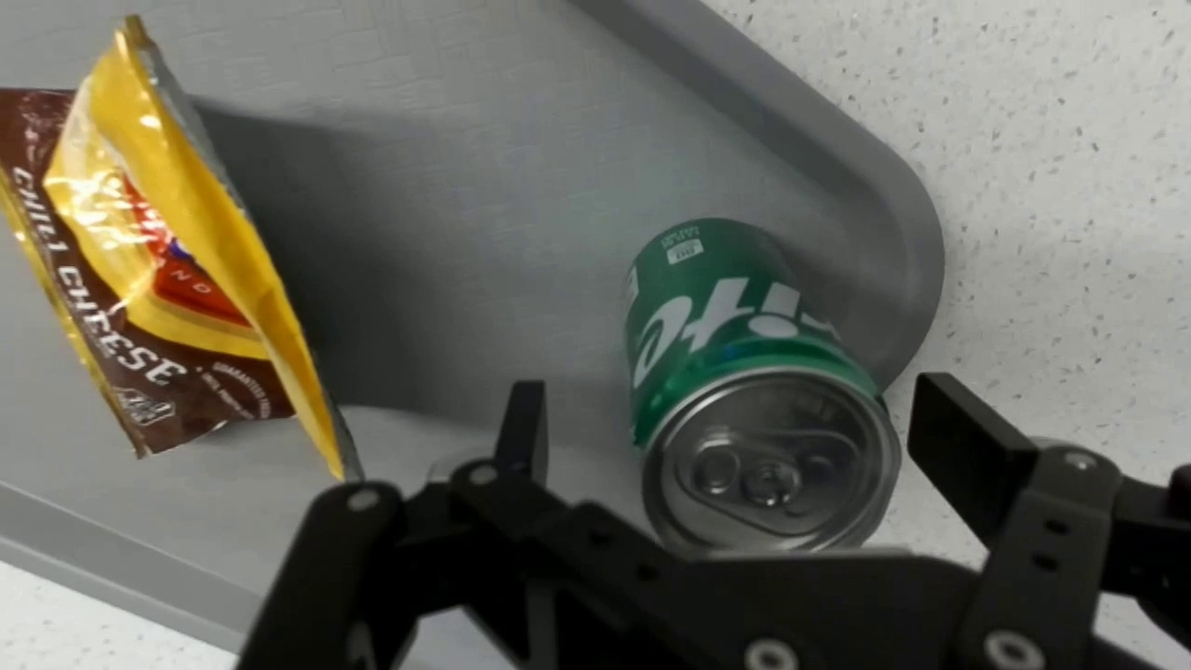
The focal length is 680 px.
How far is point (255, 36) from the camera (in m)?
0.201
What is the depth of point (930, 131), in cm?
21.8
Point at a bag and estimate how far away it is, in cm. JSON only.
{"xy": [158, 297], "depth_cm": 18.9}
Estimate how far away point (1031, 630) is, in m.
0.071
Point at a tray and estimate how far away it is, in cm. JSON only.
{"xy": [484, 185], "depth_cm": 22.0}
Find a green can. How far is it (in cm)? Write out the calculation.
Location: (735, 372)
Edge pixels: (631, 394), (869, 375)
Size in the image = √((869 − 631)² + (394 − 375)²) = 239 px
Real size ≈ 5.0 cm
Distance = focal length × real size ÷ size in the image = 680 × 5.0 ÷ 239 = 14.2 cm
